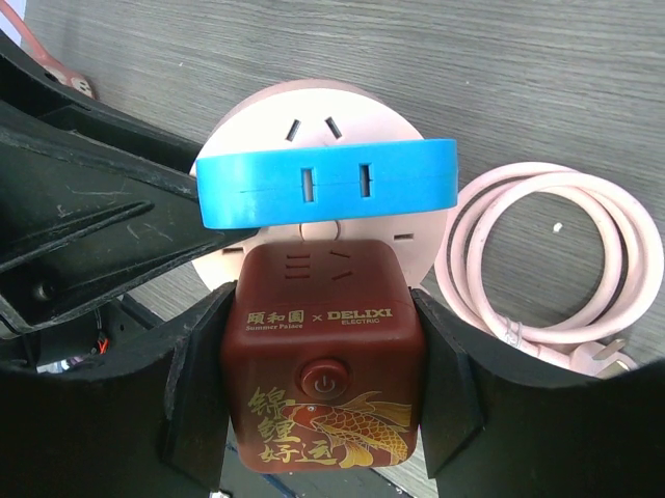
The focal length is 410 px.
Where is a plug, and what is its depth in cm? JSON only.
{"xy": [599, 360], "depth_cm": 19.7}
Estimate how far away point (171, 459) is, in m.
0.08
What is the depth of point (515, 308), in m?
0.23
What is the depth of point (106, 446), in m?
0.06
